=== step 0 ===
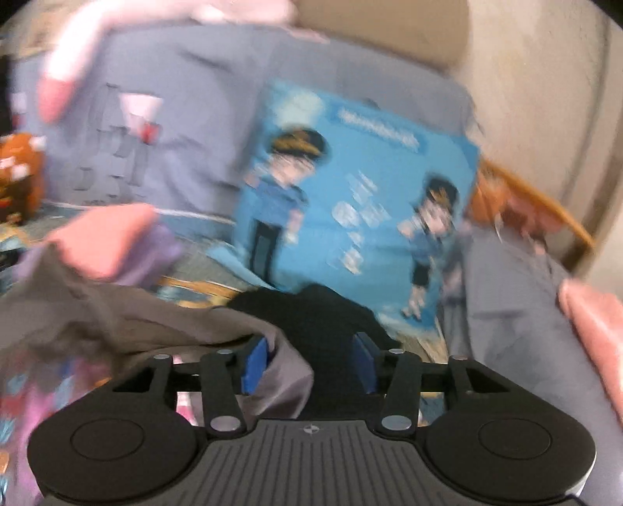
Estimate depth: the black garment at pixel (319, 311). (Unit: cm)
35.6 centimetres

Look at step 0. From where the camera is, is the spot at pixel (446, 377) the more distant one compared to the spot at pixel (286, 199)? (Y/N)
N

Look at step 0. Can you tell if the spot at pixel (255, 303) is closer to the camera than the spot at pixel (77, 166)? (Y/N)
Y

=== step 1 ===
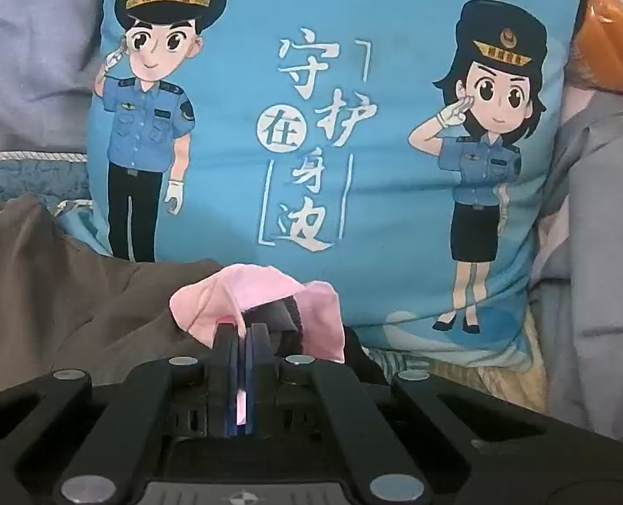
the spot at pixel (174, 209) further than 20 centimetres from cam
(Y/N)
Y

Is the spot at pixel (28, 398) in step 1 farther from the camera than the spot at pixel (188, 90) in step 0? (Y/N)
N

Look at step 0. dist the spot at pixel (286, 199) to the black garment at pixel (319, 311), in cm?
18.8 centimetres

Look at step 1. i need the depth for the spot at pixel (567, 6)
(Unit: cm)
35.7 centimetres

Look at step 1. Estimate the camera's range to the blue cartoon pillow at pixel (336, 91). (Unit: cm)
35.3 centimetres

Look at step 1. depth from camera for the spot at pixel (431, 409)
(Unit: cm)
8.3 centimetres

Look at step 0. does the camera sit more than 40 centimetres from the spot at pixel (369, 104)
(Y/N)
Y

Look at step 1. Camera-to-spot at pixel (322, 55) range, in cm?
34.9 centimetres

